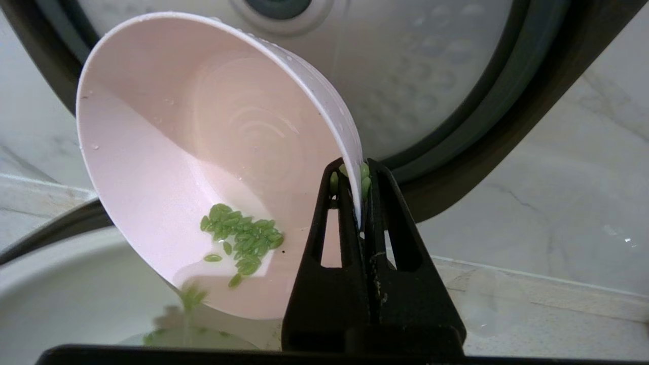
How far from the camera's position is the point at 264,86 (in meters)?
0.166

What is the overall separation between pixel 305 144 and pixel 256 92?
1.46 inches

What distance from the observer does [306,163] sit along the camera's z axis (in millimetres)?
178

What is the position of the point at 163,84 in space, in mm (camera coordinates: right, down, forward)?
(-83, -51, 167)

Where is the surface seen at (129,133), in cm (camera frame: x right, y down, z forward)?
(-10.6, -2.7, 17.6)

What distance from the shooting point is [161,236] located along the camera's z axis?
0.606 ft

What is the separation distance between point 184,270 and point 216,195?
0.154ft

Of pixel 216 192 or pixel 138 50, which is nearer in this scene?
pixel 138 50

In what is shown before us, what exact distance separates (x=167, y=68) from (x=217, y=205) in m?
0.083

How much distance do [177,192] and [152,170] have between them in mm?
18

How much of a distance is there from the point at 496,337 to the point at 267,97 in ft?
1.456

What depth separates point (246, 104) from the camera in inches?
6.91

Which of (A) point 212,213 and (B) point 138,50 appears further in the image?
(A) point 212,213

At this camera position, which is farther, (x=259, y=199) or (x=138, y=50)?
(x=259, y=199)

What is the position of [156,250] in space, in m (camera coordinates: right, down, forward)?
(-0.094, 0.038, 0.181)

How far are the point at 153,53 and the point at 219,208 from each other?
0.093 meters

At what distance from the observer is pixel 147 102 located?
0.172m

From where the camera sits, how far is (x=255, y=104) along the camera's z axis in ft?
0.570

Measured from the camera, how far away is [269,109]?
0.565ft

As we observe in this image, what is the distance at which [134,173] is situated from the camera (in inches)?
7.16

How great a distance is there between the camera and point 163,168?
0.191m
